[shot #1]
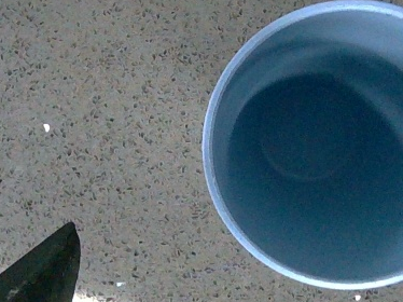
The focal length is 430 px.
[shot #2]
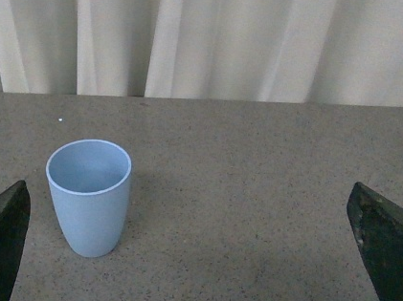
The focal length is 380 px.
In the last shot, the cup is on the left.
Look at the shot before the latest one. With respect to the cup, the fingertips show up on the left side of the frame.
